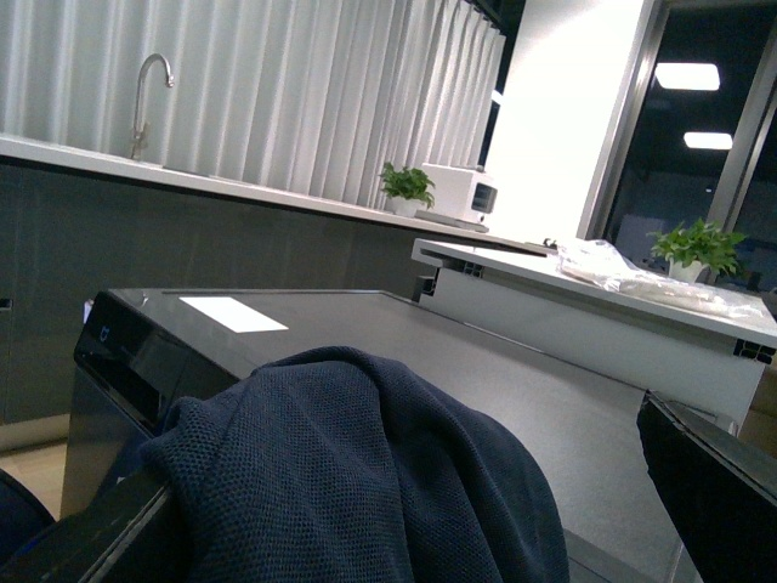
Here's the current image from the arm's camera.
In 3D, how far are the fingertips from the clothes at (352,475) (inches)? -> 0.8
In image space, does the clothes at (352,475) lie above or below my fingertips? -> below
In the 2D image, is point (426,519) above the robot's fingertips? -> no
